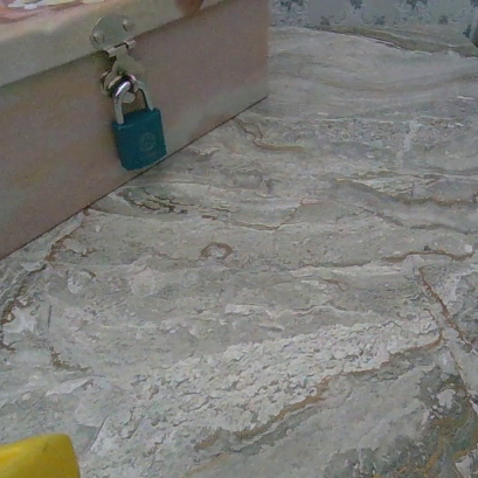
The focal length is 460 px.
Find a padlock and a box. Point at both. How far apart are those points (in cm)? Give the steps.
Padlock: at (139, 133), depth ≈ 22.7 cm
Box: at (20, 152), depth ≈ 18.9 cm
Gap across the image ≈ 4.2 cm
Depth gap = 22.7 - 18.9 = 3.8 cm
Straight-line distance = √(gap across the image² + depth gap²) = √(4.2² + 3.8²) = 5.7 cm
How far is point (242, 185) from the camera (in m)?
0.251
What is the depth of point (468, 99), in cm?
32.8
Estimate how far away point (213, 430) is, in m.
0.162
